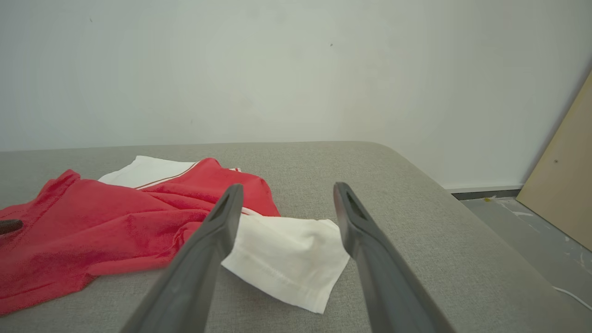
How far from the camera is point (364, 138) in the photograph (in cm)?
74.0

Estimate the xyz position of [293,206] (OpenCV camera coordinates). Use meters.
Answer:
(-0.004, 0.030, 0.304)

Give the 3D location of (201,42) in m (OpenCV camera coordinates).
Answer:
(-0.235, -0.354, 0.553)

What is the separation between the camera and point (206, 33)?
21.46 inches

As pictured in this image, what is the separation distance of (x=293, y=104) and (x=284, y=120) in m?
0.053

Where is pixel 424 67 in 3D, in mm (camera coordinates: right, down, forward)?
(380, -346, 657)

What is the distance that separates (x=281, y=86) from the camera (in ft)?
2.067

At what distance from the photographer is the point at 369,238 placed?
7.9 centimetres

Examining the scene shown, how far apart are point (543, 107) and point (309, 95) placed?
0.872 m

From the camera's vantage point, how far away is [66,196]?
0.247 m

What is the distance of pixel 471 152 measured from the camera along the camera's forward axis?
2.703ft

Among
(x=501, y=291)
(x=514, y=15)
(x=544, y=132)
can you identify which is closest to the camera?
(x=501, y=291)

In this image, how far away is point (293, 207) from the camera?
0.997 feet

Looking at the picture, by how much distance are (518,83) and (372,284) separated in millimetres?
1034

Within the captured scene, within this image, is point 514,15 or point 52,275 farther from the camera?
point 514,15

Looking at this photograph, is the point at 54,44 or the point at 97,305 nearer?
the point at 97,305

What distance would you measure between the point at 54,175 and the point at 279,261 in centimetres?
40.9

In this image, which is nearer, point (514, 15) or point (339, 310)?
point (339, 310)

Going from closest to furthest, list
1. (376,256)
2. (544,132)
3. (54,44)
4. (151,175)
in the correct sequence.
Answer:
(376,256), (151,175), (54,44), (544,132)

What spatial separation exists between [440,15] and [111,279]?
2.897 feet

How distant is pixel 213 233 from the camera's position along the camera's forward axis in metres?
0.082

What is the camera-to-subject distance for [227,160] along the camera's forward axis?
40.9 cm

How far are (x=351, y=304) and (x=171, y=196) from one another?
219mm
